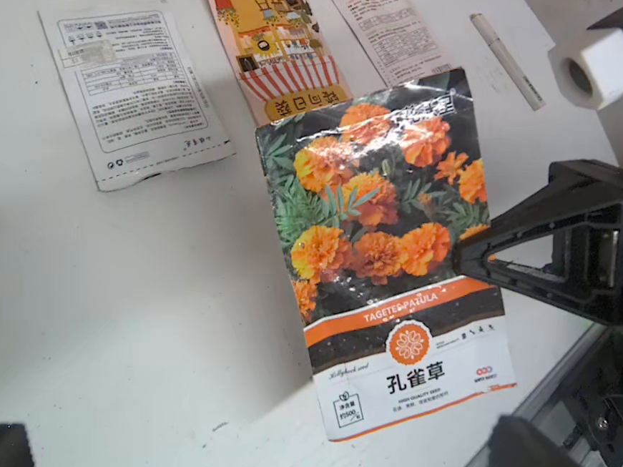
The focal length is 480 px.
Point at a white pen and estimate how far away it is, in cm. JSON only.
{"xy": [478, 20], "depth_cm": 59.0}
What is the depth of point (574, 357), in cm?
43.5
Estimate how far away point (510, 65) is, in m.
0.576
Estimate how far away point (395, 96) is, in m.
0.245
